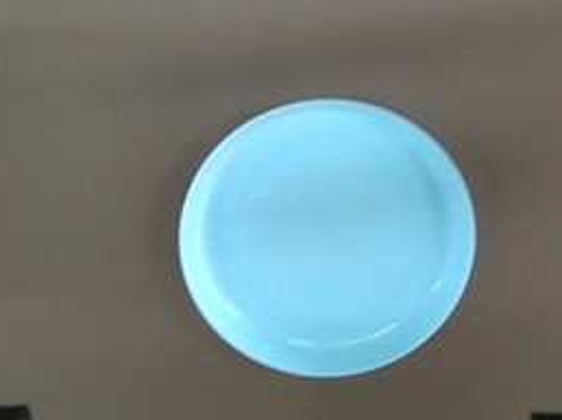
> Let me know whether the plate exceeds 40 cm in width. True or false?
False.
